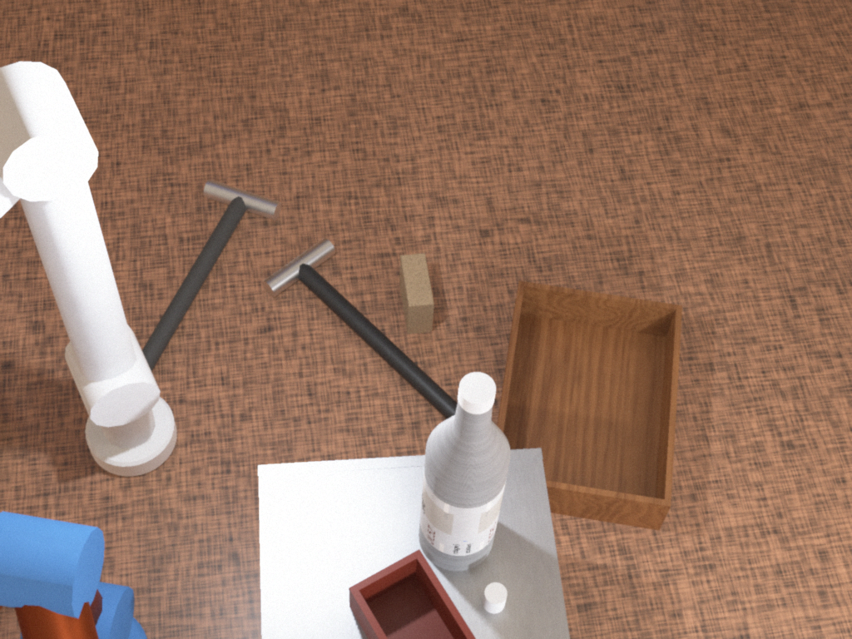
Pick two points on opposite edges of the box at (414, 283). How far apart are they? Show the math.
Physical size ≈ 10.5 cm
Edges: (410, 255), (422, 332)
Size in the image = √((422 - 410)² + (332 - 255)²) = 78 px
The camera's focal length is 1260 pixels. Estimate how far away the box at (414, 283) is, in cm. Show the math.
Depth = focal length · physical size / size in the image = 1260 · 10.5 / 78 = 169.6 cm
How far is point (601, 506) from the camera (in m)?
1.532
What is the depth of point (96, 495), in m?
1.559
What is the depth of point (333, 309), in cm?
170.4
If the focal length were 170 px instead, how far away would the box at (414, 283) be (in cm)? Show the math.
Depth = focal length · physical size / size in the image = 170 · 10.5 / 78 = 22.9 cm
